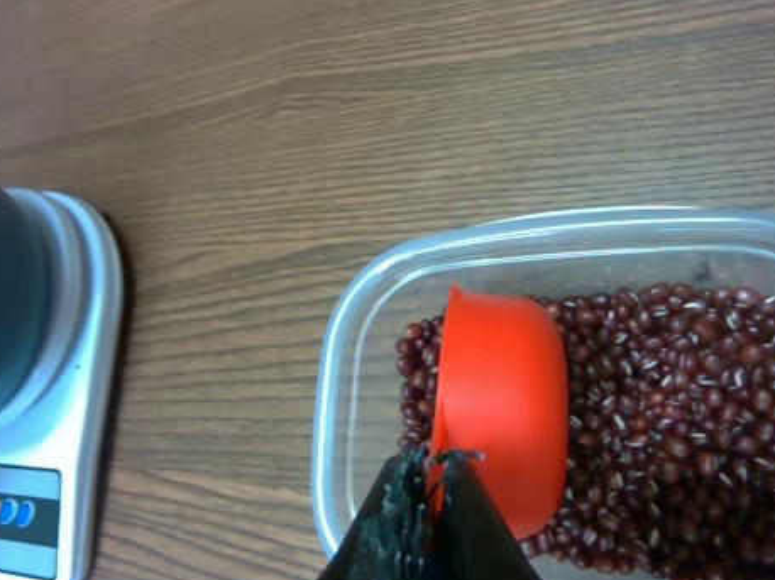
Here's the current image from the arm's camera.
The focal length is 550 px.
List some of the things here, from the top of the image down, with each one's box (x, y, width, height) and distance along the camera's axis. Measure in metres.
brown bean: [643, 282, 29, 22], 0.178 m
brown bean: [733, 286, 30, 22], 0.165 m
brown bean: [689, 318, 30, 27], 0.171 m
brown bean: [739, 343, 26, 22], 0.164 m
brown bean: [733, 435, 27, 22], 0.166 m
brown bean: [663, 436, 27, 24], 0.177 m
brown bean: [695, 451, 24, 28], 0.169 m

